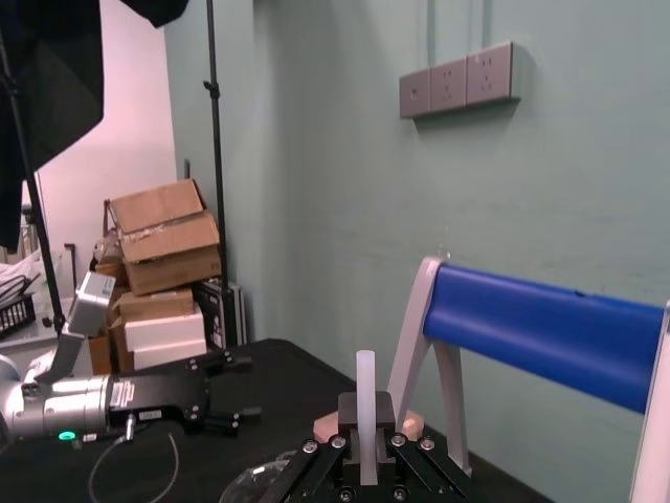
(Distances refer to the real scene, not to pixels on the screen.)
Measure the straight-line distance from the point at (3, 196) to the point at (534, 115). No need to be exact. 1.36 m.
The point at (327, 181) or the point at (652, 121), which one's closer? The point at (652, 121).
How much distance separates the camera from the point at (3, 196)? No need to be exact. 1.15 m.
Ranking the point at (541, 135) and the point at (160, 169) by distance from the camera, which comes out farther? The point at (160, 169).
